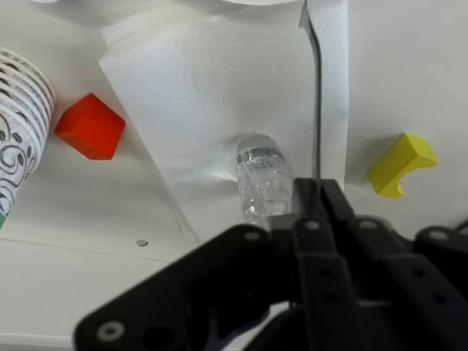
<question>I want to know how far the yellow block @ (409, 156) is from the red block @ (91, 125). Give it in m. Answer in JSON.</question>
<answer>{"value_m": 0.285}</answer>
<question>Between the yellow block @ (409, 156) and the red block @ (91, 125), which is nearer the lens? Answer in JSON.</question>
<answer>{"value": "red block"}</answer>
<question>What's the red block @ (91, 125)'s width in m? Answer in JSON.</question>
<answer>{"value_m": 0.049}</answer>
